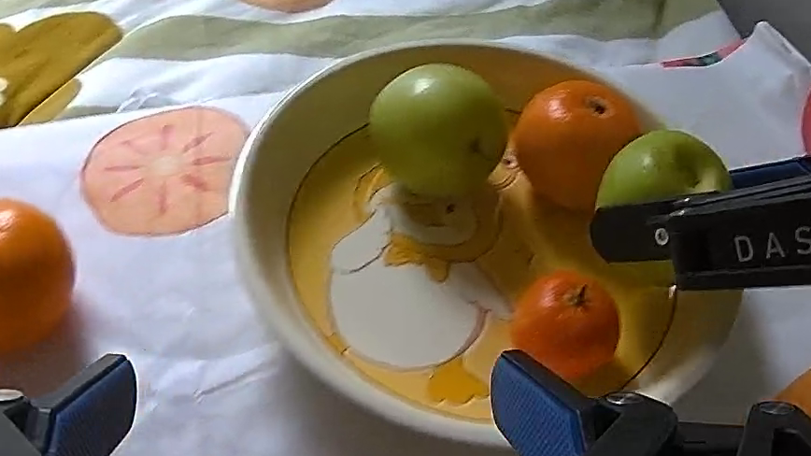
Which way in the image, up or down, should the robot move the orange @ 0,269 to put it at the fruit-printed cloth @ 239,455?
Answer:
down
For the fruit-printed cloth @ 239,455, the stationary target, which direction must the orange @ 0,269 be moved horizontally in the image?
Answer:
right
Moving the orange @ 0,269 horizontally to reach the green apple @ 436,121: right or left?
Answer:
right
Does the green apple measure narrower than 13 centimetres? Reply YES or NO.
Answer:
YES
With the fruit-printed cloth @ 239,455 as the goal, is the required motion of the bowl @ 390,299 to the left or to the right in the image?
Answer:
left
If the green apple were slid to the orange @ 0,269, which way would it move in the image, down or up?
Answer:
down
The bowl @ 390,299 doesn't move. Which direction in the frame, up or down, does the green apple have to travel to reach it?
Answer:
down
